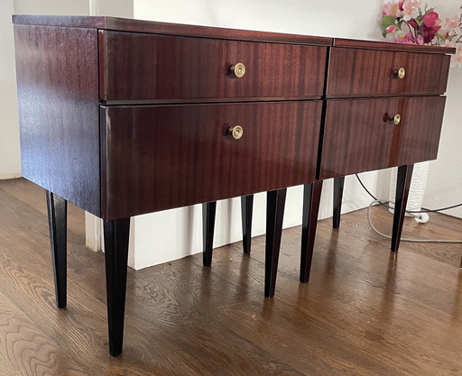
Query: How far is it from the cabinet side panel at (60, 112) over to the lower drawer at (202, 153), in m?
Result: 0.3
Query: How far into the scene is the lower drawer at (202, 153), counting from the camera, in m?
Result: 1.8
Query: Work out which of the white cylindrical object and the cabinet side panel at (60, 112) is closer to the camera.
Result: cabinet side panel
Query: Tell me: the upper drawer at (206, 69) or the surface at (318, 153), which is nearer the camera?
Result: upper drawer at (206, 69)
